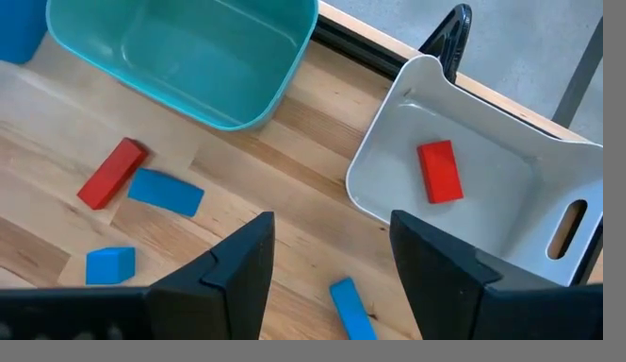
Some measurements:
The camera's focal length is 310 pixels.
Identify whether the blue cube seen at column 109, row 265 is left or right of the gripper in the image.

left

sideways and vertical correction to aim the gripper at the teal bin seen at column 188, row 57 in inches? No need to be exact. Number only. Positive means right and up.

-5, +2

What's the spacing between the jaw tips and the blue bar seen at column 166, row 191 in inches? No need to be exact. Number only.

10

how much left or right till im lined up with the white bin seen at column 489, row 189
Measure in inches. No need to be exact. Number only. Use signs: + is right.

+7

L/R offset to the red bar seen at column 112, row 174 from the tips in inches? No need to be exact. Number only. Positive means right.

-8

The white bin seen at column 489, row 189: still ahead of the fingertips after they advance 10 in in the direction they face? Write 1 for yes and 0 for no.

0

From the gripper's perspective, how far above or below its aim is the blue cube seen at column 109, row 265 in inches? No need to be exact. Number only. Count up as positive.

-5

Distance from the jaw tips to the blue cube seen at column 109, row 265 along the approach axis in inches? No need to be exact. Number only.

6

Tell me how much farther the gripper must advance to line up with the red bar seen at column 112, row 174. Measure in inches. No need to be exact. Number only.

7

